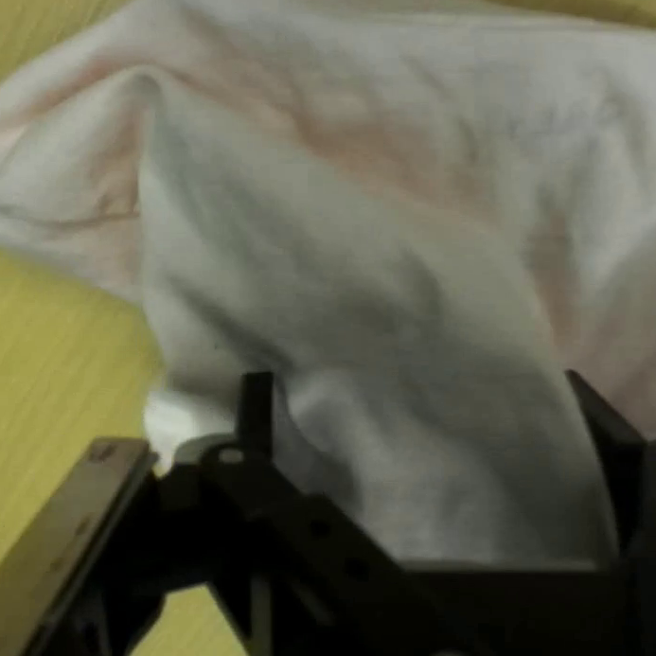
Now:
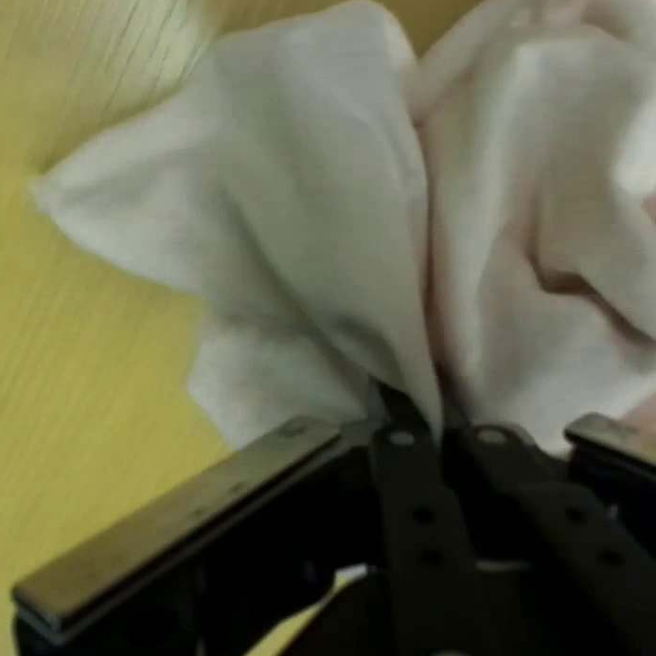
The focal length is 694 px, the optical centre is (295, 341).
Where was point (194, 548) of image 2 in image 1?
on the gripper
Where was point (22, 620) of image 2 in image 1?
on the gripper
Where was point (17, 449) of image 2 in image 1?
out of view
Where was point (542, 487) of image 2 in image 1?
on the gripper
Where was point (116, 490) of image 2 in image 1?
out of view
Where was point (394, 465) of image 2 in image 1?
on the gripper
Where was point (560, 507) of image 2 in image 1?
on the gripper
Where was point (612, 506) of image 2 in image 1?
on the gripper
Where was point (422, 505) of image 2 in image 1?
on the gripper
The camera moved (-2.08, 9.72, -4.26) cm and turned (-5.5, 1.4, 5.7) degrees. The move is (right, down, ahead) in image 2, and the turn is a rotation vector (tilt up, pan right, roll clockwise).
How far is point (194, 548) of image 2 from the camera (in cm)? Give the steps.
Same point in image 1: it moves with the camera, so can't triangulate
Estimated depth ≈ 9.7 cm
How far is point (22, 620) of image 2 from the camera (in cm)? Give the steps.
Same point in image 1: it moves with the camera, so can't triangulate
Estimated depth ≈ 8.5 cm
